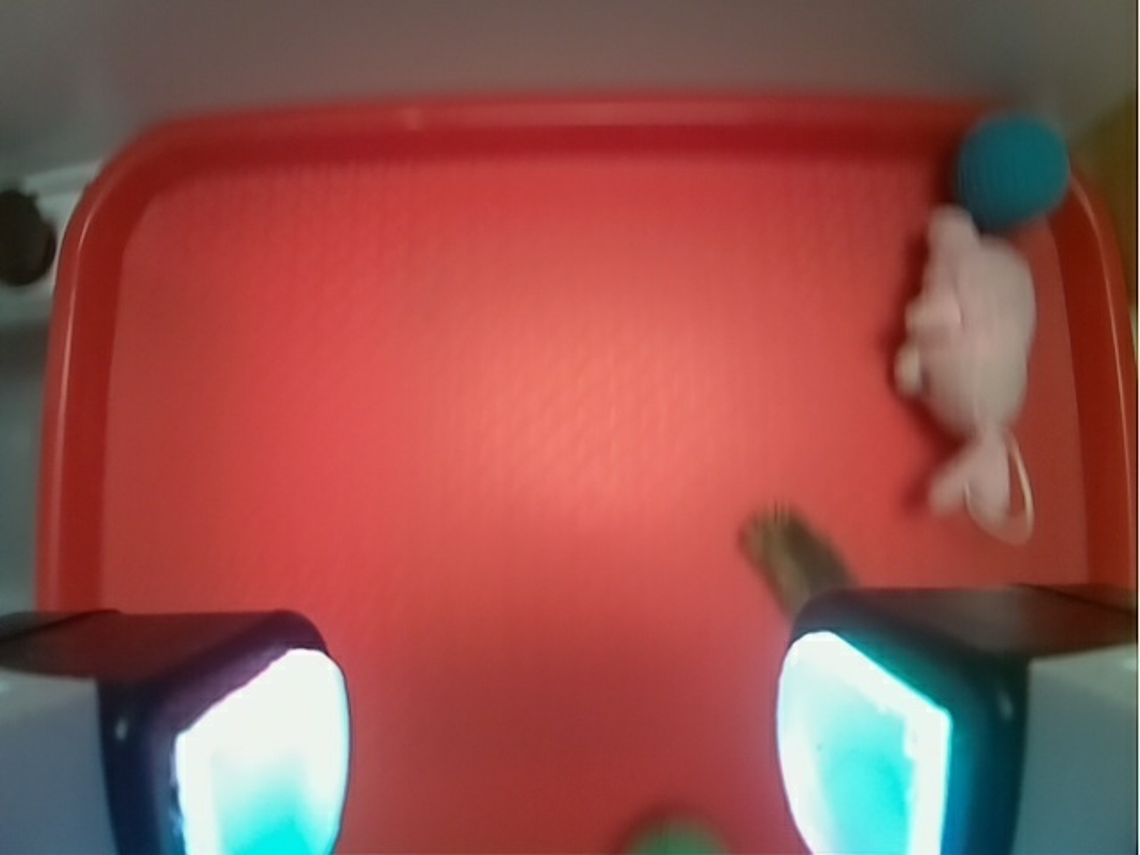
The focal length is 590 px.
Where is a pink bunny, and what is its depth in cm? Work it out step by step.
Position in the image: (973, 350)
Edges: (894, 367), (1027, 375)
Span in pixels = sqrt((1027 - 894)**2 + (375 - 367)**2) = 133 px
Actual span ~ 4.2 cm
Depth = focal length * actual span / span in pixels = 590 * 4.2 / 133 = 18.6 cm
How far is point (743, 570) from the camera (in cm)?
20.8
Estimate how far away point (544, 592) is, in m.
0.209
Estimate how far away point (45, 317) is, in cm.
23.2
